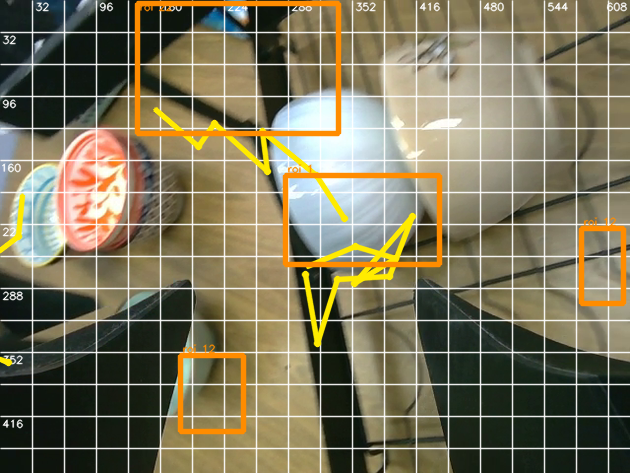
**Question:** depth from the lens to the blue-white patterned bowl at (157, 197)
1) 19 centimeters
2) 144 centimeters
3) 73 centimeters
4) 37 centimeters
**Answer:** 4) 37 centimeters

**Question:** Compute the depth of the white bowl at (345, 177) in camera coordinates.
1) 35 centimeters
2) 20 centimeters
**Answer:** 2) 20 centimeters

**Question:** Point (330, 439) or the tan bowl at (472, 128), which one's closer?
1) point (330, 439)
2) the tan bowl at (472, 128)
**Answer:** 2) the tan bowl at (472, 128)

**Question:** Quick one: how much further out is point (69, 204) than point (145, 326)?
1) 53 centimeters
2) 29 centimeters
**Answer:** 2) 29 centimeters

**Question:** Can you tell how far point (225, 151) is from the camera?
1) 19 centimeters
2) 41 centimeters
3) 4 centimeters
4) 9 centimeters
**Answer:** 2) 41 centimeters

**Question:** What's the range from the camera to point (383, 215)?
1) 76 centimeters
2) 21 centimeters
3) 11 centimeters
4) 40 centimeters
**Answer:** 2) 21 centimeters

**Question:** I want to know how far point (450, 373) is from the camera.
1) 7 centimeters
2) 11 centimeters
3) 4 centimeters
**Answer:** 2) 11 centimeters

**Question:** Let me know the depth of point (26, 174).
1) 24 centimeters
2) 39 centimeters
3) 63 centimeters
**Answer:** 3) 63 centimeters

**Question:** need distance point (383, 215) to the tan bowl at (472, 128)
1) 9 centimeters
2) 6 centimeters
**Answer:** 2) 6 centimeters

